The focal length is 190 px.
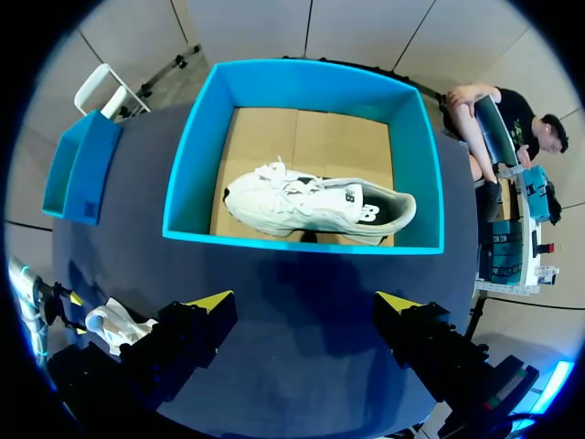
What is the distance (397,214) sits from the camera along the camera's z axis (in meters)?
0.27

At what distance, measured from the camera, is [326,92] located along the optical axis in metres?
0.31

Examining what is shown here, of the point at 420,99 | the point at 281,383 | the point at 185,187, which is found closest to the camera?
the point at 185,187

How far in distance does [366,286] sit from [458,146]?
50.3cm

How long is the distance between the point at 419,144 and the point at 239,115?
362 mm

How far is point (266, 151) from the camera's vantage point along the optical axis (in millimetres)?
350

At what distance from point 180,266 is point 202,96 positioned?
31.0 cm

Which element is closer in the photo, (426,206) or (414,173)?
(426,206)

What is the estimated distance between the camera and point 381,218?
0.30 m

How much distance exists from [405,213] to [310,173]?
19.0 cm

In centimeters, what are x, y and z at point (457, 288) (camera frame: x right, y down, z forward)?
(39.4, 16.4, 36.1)

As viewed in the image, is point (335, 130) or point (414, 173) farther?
point (335, 130)

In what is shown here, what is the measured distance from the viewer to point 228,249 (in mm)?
330

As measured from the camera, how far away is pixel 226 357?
0.30m

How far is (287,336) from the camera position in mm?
322

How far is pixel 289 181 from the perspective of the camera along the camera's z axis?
0.26 metres

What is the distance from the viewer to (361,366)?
0.32m

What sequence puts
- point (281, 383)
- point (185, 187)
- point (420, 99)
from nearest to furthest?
point (185, 187)
point (420, 99)
point (281, 383)

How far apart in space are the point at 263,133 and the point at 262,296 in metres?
0.32

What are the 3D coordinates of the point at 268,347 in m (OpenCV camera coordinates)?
(-0.071, 0.240, 0.316)

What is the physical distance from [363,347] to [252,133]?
497mm

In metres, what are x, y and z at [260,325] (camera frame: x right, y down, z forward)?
(-0.084, 0.188, 0.320)

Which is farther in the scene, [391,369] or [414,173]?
[391,369]
